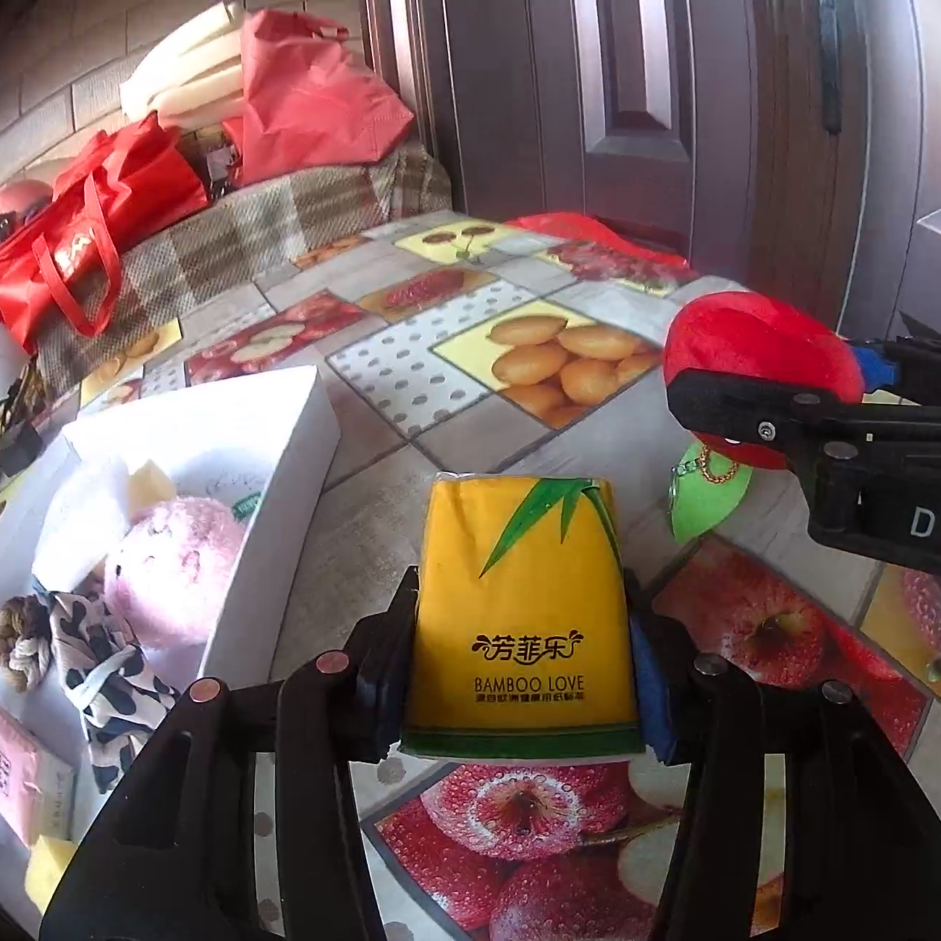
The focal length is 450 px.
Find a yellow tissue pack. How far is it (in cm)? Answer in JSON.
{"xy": [522, 661], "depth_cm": 8.7}
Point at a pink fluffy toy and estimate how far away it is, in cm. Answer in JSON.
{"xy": [168, 576], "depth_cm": 11.1}
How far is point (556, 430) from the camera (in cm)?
21.3
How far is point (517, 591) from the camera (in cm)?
9.6
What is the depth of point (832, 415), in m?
0.078
